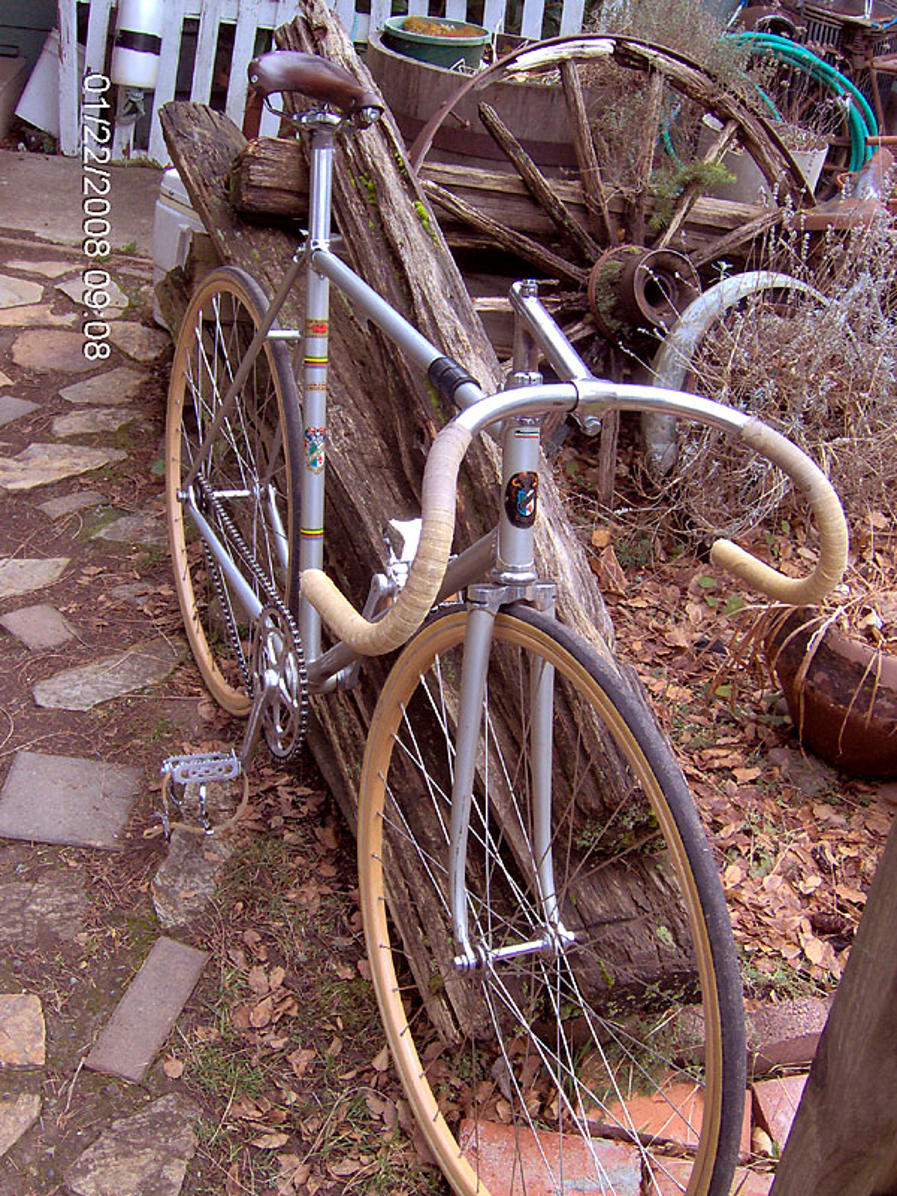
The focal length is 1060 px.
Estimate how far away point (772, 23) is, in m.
6.402
